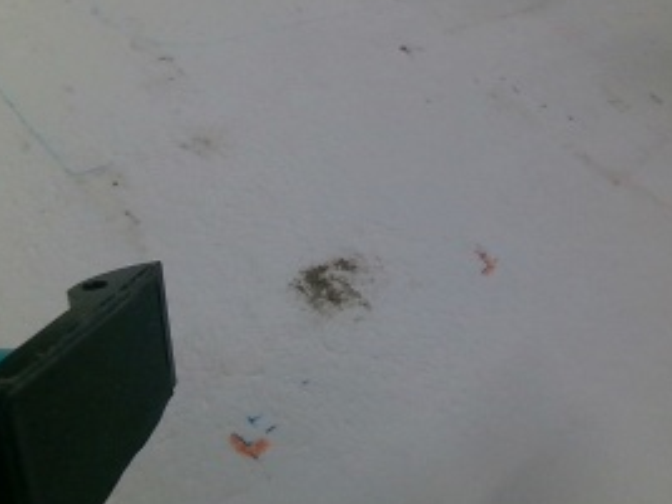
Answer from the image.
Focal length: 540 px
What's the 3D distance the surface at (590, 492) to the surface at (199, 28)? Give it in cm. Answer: 23.4 centimeters
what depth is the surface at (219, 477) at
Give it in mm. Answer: 123 millimeters
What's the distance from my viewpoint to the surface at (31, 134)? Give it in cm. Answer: 18.3 centimeters
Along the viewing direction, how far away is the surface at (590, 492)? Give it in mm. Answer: 135 millimeters
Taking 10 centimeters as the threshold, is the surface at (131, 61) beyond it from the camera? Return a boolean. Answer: True
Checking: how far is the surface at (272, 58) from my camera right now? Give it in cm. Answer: 24.2 centimeters
